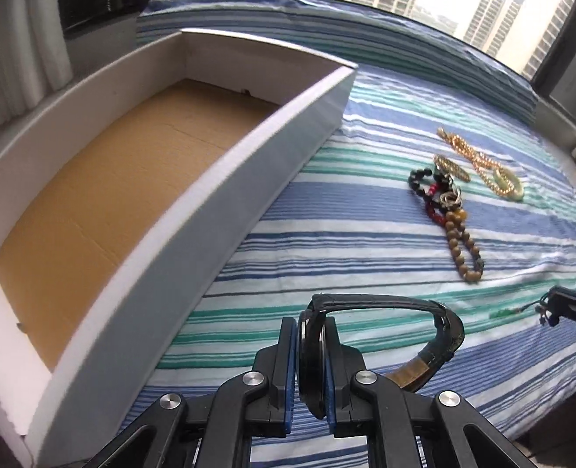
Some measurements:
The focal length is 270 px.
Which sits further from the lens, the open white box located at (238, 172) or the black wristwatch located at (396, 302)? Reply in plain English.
That's the open white box.
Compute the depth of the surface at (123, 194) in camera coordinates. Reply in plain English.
Its depth is about 272 millimetres.
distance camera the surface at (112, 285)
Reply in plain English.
120 millimetres or so.
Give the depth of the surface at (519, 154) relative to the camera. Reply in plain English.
Estimated at 466 millimetres.
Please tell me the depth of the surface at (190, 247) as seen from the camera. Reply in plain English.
I'd estimate 167 millimetres.
